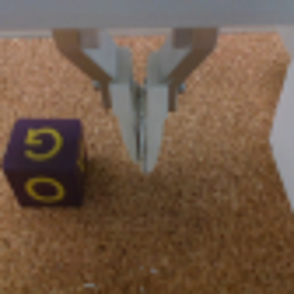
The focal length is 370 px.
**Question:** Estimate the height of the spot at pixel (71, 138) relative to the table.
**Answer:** Around 3.4 centimetres.

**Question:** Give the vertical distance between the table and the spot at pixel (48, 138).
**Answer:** Around 3.4 centimetres.

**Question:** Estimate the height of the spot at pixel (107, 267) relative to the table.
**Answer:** Around 0.0 centimetres.

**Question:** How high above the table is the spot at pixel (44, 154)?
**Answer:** Around 3.4 centimetres.

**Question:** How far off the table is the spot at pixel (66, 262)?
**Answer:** Around 0.0 centimetres.

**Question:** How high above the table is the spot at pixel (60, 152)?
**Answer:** Around 3.4 centimetres.

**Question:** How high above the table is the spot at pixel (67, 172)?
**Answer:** Around 3.1 centimetres.

